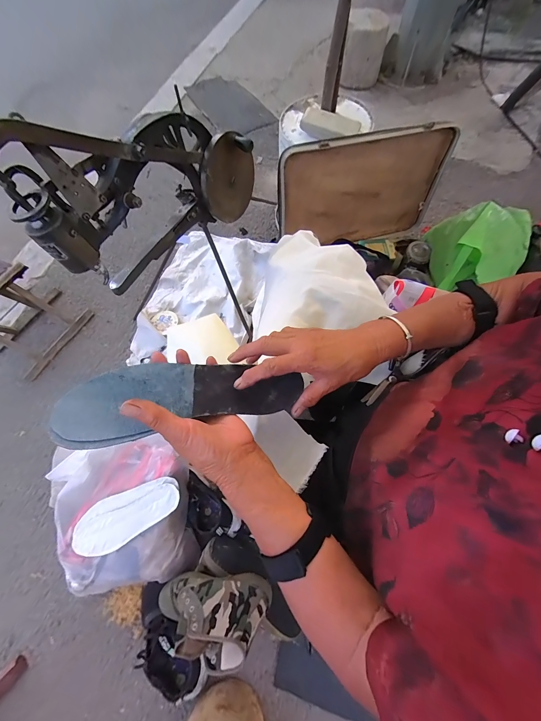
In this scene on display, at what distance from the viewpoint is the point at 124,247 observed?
4.290 feet

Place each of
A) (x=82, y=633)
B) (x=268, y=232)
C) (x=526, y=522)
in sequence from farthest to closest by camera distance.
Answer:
(x=268, y=232) > (x=82, y=633) > (x=526, y=522)

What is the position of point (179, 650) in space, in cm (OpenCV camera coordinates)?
(-17.1, 54.5, 53.5)

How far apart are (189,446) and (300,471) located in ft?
0.65

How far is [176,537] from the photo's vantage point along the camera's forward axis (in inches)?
27.37

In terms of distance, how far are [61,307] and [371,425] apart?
1.30 m

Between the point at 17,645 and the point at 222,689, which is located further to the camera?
the point at 17,645

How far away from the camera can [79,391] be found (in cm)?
29.7

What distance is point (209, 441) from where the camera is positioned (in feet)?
0.88

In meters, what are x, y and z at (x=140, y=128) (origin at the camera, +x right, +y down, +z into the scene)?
(-0.222, -0.397, 0.488)

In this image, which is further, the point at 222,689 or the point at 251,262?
the point at 251,262

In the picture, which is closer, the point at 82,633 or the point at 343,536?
the point at 343,536

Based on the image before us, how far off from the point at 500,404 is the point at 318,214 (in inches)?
35.04

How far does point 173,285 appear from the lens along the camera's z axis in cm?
112.4

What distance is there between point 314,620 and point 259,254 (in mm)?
1048

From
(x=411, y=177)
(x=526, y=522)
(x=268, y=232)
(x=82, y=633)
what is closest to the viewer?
(x=526, y=522)

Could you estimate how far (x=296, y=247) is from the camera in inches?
23.72

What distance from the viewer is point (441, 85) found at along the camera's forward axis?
6.069ft

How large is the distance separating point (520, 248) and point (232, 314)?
0.94m

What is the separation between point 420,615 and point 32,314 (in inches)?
59.70

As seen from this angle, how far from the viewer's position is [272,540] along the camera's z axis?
0.865ft

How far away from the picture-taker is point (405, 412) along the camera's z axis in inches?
12.87

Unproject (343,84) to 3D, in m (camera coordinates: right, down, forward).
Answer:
(0.431, -1.631, 1.682)
